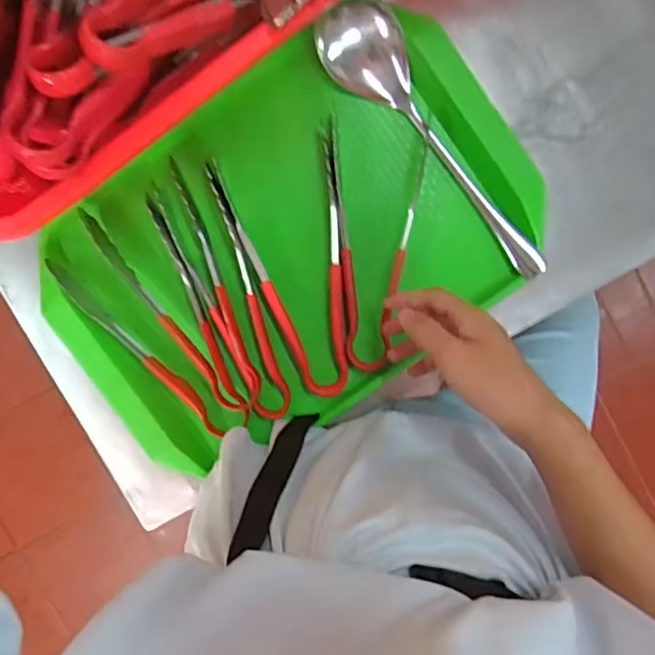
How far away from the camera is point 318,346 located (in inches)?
20.84

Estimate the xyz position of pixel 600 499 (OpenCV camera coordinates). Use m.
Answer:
(0.164, 0.104, 0.348)

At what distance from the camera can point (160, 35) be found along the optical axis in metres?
0.385

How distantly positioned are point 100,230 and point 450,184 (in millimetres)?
323

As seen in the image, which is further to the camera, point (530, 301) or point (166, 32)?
point (530, 301)

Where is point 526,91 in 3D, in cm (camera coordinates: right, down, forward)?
(17.9, -21.3, 52.1)

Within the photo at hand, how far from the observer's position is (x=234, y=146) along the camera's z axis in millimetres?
512

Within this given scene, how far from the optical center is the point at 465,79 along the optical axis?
1.619 ft

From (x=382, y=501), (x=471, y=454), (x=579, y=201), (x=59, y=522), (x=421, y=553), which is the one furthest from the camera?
(x=59, y=522)

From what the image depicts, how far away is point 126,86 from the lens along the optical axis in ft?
1.315

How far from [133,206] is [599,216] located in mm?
427

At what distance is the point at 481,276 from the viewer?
53.0 centimetres

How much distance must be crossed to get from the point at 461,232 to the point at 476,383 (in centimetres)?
19.0

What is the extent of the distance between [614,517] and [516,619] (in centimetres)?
11.6

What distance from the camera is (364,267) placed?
55.2 cm

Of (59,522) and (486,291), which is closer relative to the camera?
(486,291)

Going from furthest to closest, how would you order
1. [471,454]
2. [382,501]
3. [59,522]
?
1. [59,522]
2. [471,454]
3. [382,501]

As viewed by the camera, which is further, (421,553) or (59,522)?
(59,522)

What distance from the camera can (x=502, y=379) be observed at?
0.381 meters

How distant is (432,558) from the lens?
1.111 ft

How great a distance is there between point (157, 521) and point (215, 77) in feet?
1.343

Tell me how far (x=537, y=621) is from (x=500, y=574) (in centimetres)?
7.4

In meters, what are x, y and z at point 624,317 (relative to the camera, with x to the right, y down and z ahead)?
(0.688, -0.023, 1.344)
